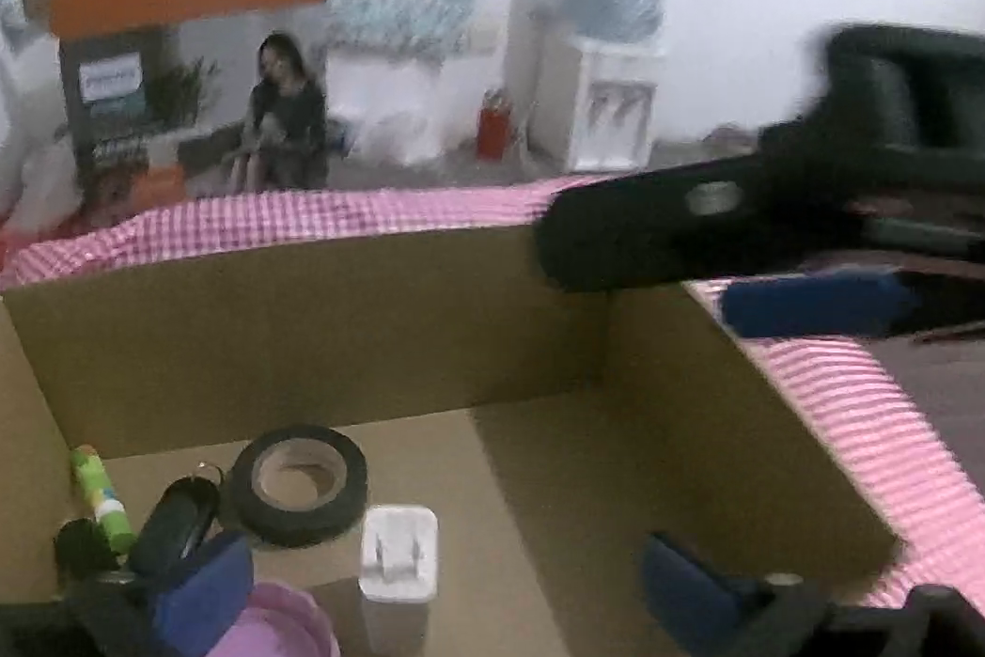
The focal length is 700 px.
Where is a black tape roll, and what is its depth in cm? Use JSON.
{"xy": [298, 446], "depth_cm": 35.3}
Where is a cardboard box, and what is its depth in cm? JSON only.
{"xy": [559, 430], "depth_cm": 39.5}
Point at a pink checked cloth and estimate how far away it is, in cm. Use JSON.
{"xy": [836, 383], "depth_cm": 44.1}
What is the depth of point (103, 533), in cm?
29.6
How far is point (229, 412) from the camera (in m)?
0.360
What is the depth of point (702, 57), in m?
1.937
